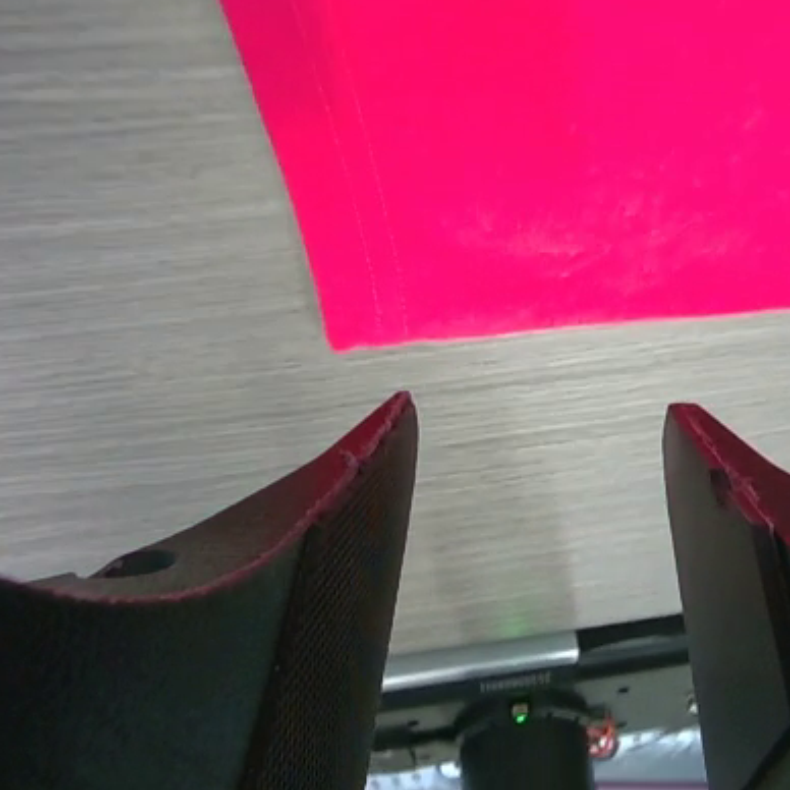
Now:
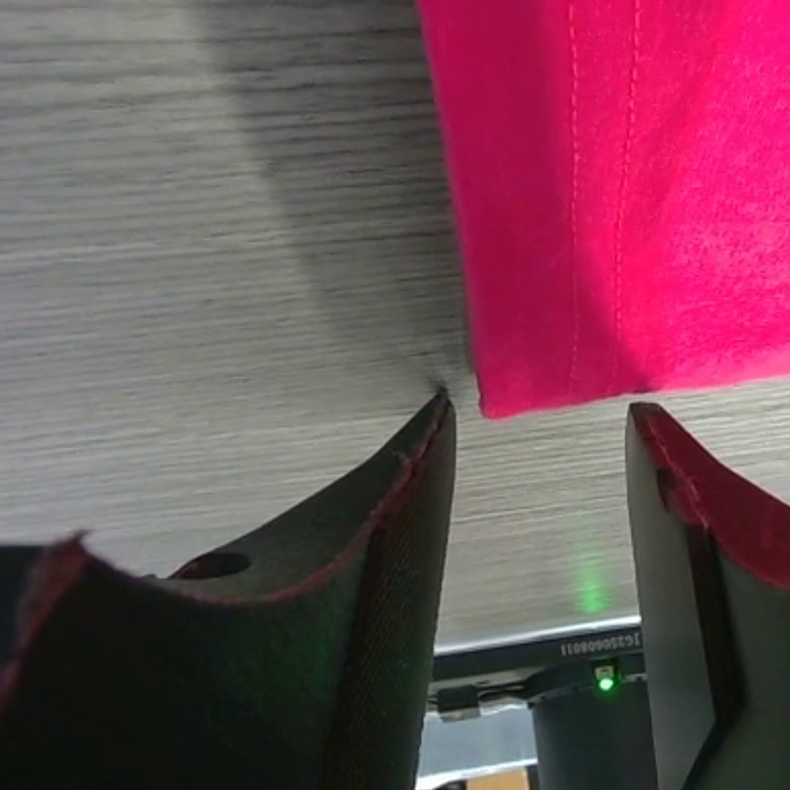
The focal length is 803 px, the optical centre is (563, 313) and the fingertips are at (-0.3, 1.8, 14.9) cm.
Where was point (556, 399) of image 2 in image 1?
[373, 338]
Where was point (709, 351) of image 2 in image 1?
[468, 309]
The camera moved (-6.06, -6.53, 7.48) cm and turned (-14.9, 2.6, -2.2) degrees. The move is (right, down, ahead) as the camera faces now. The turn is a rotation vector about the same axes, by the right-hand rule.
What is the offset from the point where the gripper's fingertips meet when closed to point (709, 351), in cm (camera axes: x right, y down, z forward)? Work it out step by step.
In image 1: (468, 309)
Lens distortion: small
With the camera's turn undone = (468, 309) rotated by (14.9, -2.6, 2.2) degrees = (431, 90)
Disparity in x = 431 - 709 = -278 px
Pixels from centre = 431 - 563 = -132 px
Depth = (focal length × move right - pixels from centre × move ahead) / disparity = (803 × (-6.06) - (-132) × 7.48) / (-278) = (-4866.18 - (-987.36)) / (-278) = -3878.82 / (-278) = 14.0 cm
Right of the camera = (x - centre x) × depth / focal length = (709 - 563) × 14.0 / 803 = 2.5 cm
Down from the camera = (y - centre y) × depth / focal length = (351 - 313) × 14.0 / 803 = 0.7 cm
Offset = (right, down, depth) - fingertips = (2.5, 0.7, 14.0) - (-0.3, 1.8, 14.9) = (2.8, -1.1, -0.9) cm
Between the fingers? maybe
